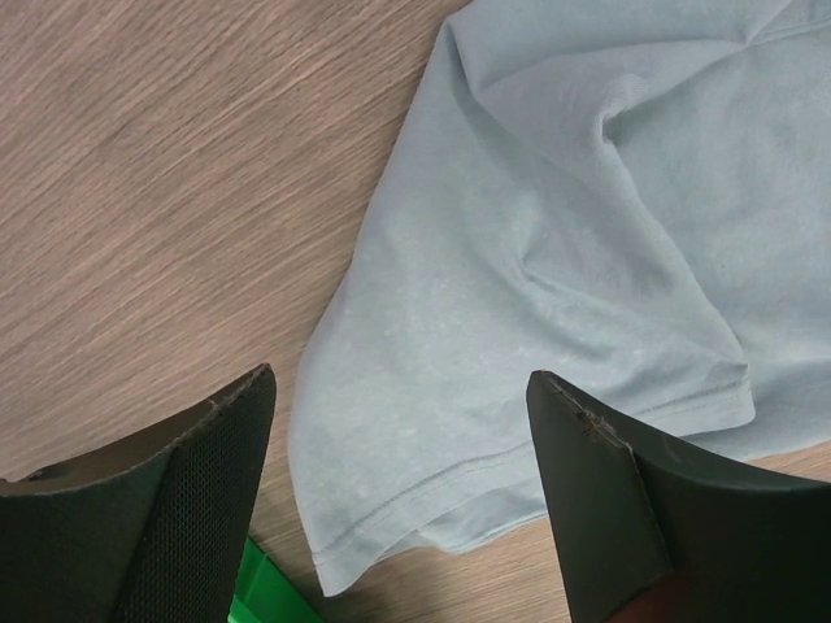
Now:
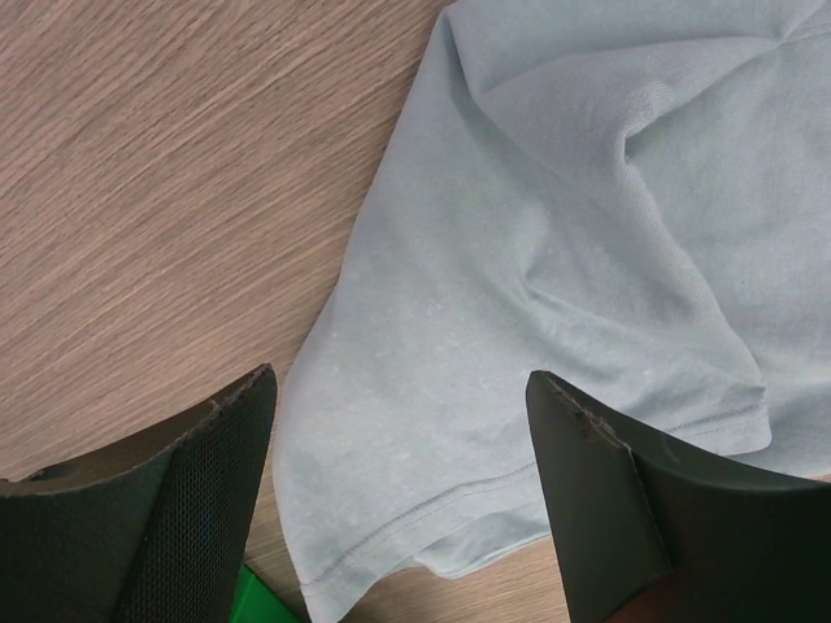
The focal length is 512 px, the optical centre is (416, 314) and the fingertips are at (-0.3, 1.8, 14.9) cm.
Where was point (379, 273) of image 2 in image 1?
[389, 255]
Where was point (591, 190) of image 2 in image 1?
[576, 167]
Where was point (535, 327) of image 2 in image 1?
[532, 308]
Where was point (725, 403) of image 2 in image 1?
[711, 380]
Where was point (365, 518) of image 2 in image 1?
[374, 491]
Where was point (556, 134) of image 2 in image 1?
[545, 120]
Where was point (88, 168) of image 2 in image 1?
[126, 162]
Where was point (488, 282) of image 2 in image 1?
[488, 264]
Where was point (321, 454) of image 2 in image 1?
[333, 427]
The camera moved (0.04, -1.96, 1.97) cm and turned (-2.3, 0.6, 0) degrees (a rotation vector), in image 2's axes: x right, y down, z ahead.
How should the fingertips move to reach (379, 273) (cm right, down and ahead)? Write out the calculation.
Match in image 1: (389, 255)
Lens distortion: small
Corrected for the turn = (389, 255) rotated by (2.3, -0.6, 0) degrees = (383, 234)
Parallax in y = 234 - 273 = -39 px
Pixels from centre = 234 - 314 = -80 px
Depth = (focal length * move down - pixels from centre * move ahead) / parallax = (512 * (-1.96) - (-80) * 1.97) / (-39) = (-1003.52 - (-157.6)) / (-39) = -845.92 / (-39) = 21.7 cm
Right of the camera = (x - centre x) * depth / focal length = (379 - 416) * 21.7 / 512 = -1.6 cm
Down from the camera = (y - centre y) * depth / focal length = (273 - 314) * 21.7 / 512 = -1.7 cm
From the fingertips = (right, down, depth) - fingertips = (-1.6, -1.7, 21.7) - (-0.3, 1.8, 14.9) = (-1.3, -3.5, 6.8) cm
Is that point where the fingertips would close? no
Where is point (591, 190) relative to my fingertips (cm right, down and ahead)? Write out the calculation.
Match in image 1: (576, 167)
Lens distortion: small
Corrected for the turn = (576, 167) rotated by (2.3, -0.6, 0) degrees = (572, 145)
Parallax in y = 145 - 190 = -45 px
Pixels from centre = 145 - 314 = -169 px
Depth = (focal length * move down - pixels from centre * move ahead) / parallax = (512 * (-1.96) - (-169) * 1.97) / (-45) = (-1003.52 - (-332.93)) / (-45) = -670.59 / (-45) = 14.9 cm
Right of the camera = (x - centre x) * depth / focal length = (591 - 416) * 14.9 / 512 = 5.1 cm
Down from the camera = (y - centre y) * depth / focal length = (190 - 314) * 14.9 / 512 = -3.6 cm
From the fingertips = (right, down, depth) - fingertips = (5.1, -3.6, 14.9) - (-0.3, 1.8, 14.9) = (5.4, -5.4, 0.0) cm
Is that point where the fingertips would close? no
